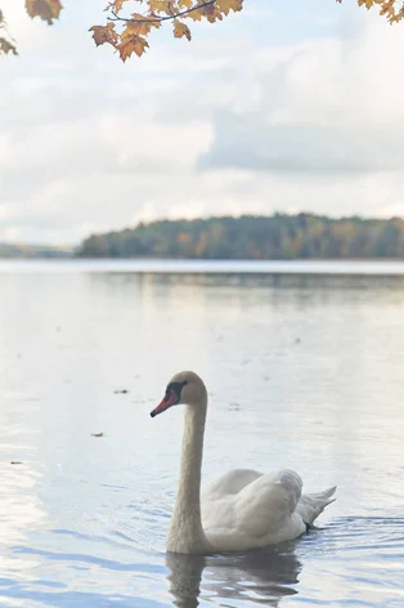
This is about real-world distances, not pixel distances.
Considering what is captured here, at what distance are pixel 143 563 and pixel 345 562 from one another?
1674 millimetres

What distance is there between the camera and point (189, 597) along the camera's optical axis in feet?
30.0

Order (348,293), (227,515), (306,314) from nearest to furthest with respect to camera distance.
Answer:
(227,515)
(306,314)
(348,293)

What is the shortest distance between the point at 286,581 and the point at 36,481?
441 centimetres

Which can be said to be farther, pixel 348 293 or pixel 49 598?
pixel 348 293

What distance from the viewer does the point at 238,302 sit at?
5852 cm

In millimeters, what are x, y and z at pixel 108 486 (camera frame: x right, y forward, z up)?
(-998, 13188, -1948)

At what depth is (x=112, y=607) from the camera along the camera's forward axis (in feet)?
28.9

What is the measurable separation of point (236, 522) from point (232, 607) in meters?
1.76

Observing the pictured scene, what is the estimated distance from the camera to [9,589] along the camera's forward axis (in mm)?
9222

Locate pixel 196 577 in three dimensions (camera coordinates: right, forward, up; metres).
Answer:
(-0.05, 9.71, -2.16)

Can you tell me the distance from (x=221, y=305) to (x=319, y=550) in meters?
43.5

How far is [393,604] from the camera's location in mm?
8916

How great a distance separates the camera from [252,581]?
382 inches

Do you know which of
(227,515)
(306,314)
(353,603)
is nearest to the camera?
(353,603)

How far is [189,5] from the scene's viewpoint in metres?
9.29

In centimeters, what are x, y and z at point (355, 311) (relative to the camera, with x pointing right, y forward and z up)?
(620, 4968, -29)

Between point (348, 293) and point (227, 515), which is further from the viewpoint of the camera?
point (348, 293)

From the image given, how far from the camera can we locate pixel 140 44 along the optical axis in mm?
9300

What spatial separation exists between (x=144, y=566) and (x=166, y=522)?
64.8 inches

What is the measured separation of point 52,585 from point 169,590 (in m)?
0.89

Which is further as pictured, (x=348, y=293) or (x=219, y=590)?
(x=348, y=293)

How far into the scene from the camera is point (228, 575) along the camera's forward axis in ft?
32.3
